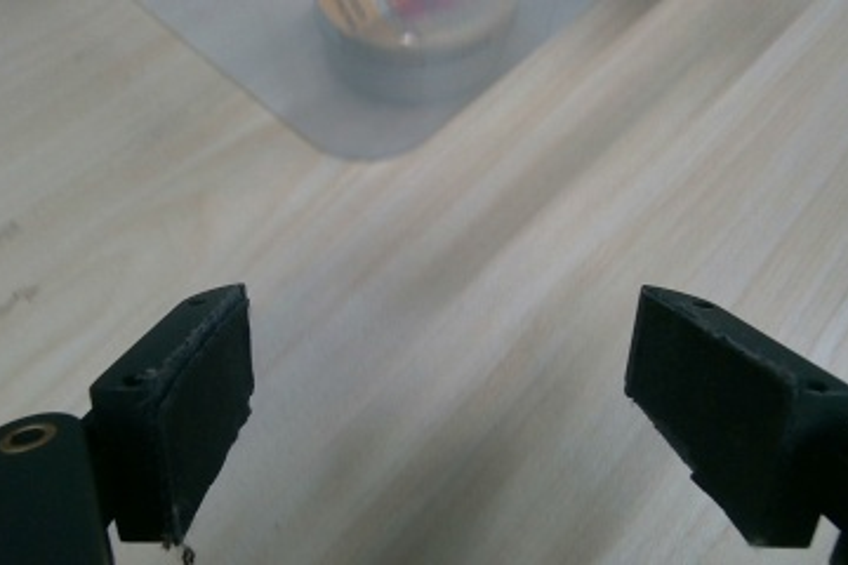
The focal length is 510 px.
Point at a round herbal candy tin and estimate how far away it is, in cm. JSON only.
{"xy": [415, 50], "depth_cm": 19.5}
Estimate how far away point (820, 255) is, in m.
0.153
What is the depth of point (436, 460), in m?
0.134
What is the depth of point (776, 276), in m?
0.150
